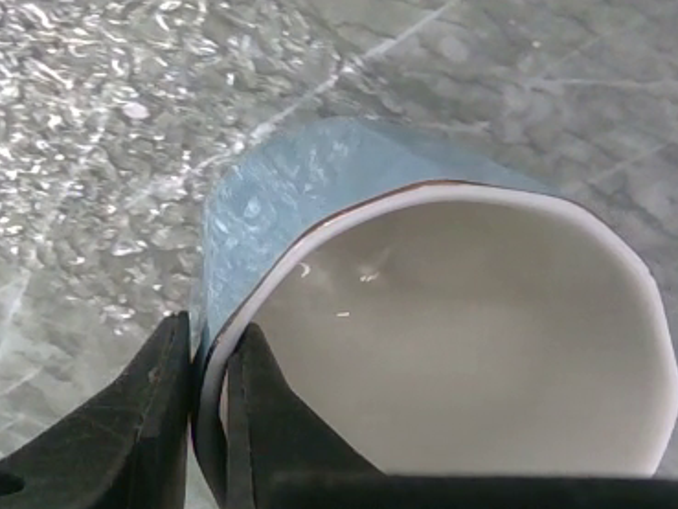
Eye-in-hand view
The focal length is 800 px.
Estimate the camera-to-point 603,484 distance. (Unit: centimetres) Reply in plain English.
Relative to the camera, point 603,484 sits at a depth of 3.6 cm.
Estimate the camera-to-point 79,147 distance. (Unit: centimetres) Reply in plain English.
Relative to the camera, point 79,147 sits at a depth of 23.9 cm.
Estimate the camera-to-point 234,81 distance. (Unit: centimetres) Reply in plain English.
Relative to the camera, point 234,81 sits at a depth of 24.0 cm.
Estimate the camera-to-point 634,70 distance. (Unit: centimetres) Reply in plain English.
Relative to the camera, point 634,70 sits at a depth of 25.9 cm.
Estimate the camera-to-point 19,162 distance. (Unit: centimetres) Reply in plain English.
Relative to the camera, point 19,162 sits at a depth of 23.8 cm.
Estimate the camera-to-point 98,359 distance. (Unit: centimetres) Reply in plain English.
Relative to the camera, point 98,359 sits at a depth of 26.5 cm.
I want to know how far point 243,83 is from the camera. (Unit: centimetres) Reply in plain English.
Along the camera's viewing axis, point 243,83 is 24.1 cm out.
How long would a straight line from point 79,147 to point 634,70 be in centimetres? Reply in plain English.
The direct distance between point 79,147 and point 634,70 works out to 17.4 cm.
